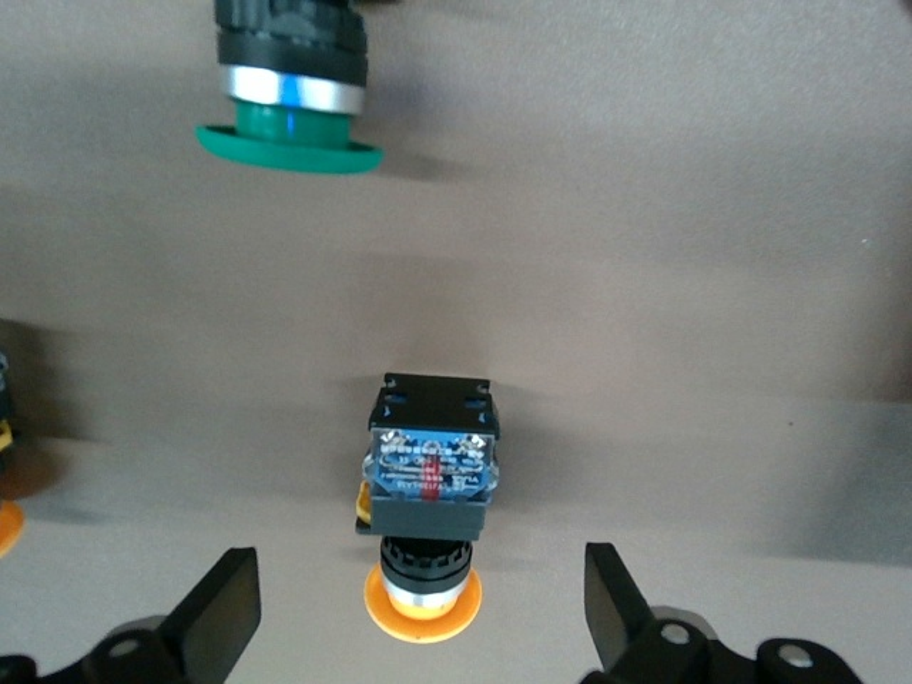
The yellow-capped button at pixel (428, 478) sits 3.1 centimetres from the gripper's fingertips.
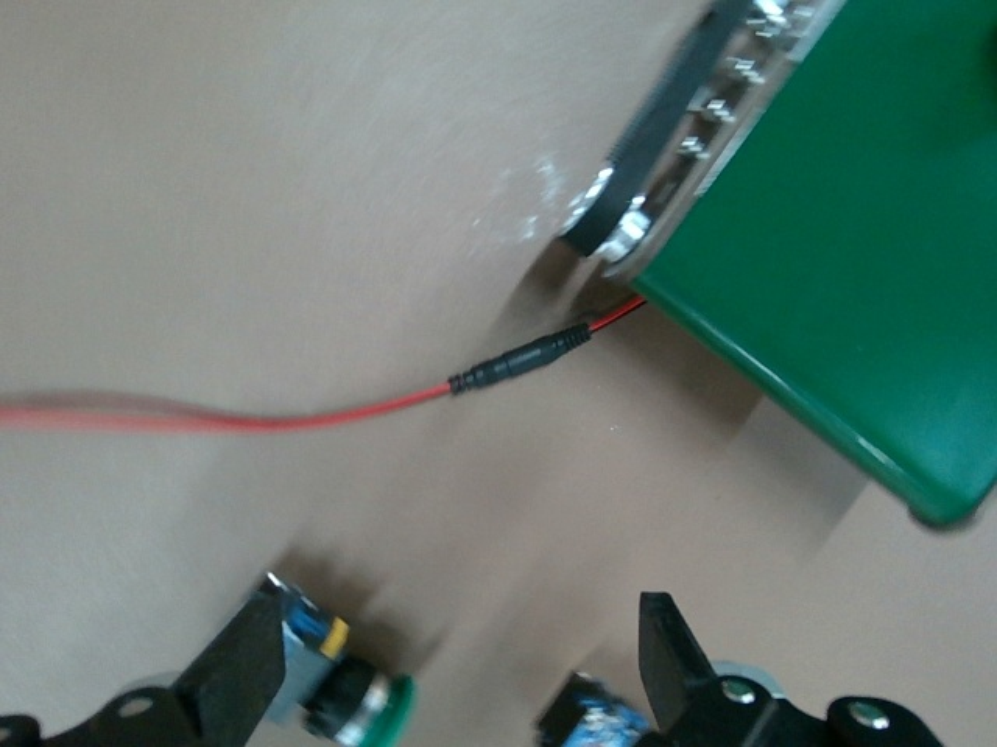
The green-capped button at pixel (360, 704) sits 9.7 centimetres from the gripper's fingertips.
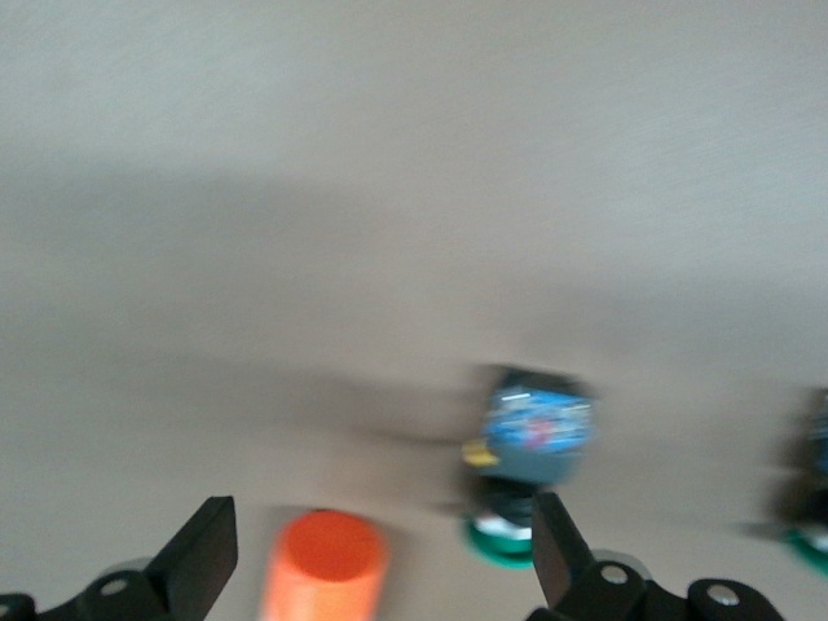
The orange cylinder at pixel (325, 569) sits 6.9 centimetres from the gripper's fingertips.
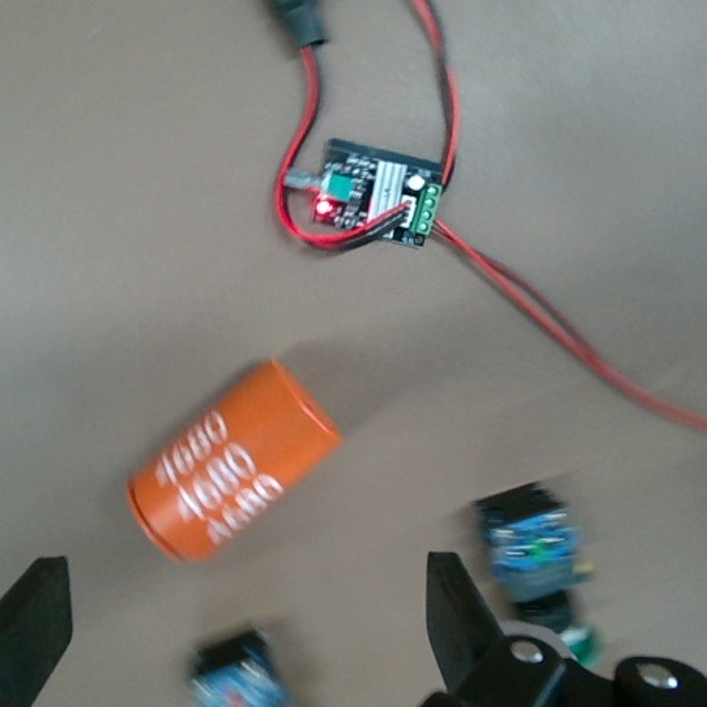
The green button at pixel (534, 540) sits 15.6 centimetres from the gripper's fingertips.
